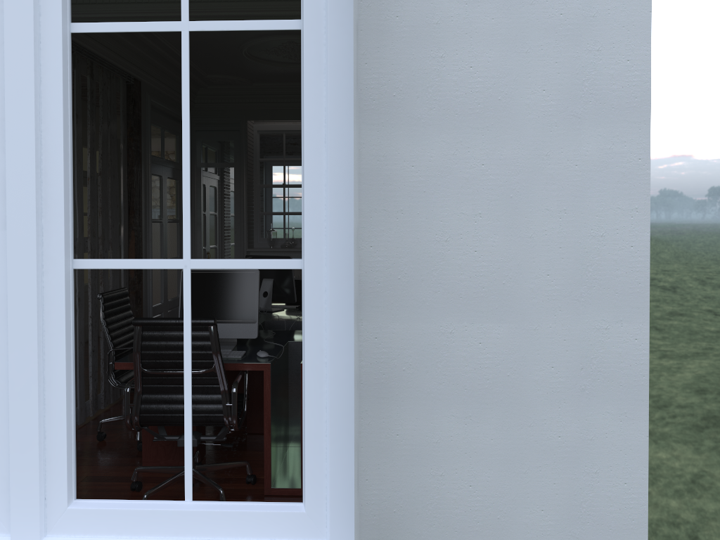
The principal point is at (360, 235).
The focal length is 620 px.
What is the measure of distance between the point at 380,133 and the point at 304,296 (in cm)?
44

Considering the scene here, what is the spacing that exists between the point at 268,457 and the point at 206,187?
16.4 feet

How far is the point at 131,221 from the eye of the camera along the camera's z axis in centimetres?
549

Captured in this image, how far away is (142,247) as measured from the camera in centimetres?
566

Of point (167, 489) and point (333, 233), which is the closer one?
point (333, 233)

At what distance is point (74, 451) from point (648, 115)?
1.58 meters

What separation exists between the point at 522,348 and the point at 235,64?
502cm

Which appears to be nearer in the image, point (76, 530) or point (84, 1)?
point (76, 530)

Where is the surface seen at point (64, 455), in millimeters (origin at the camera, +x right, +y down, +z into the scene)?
(-682, 508, 1437)

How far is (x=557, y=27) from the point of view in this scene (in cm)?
149

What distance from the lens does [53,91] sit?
55.9 inches

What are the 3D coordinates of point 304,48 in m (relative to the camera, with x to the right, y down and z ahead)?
(-0.12, -0.42, 1.40)

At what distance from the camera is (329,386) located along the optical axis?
55.0 inches

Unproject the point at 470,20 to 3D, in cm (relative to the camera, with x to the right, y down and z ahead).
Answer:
(27, -52, 150)

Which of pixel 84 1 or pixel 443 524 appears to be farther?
pixel 84 1

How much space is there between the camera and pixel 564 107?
150 centimetres

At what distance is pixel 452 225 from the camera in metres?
1.51

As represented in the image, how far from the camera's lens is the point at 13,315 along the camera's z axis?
1.42m

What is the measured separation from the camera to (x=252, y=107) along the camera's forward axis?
6.98 m

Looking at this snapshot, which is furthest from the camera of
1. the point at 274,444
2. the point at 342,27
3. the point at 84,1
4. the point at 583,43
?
the point at 84,1

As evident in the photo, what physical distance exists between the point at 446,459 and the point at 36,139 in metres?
1.22

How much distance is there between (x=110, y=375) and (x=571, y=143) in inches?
144

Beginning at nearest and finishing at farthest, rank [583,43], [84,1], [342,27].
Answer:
[342,27] → [583,43] → [84,1]
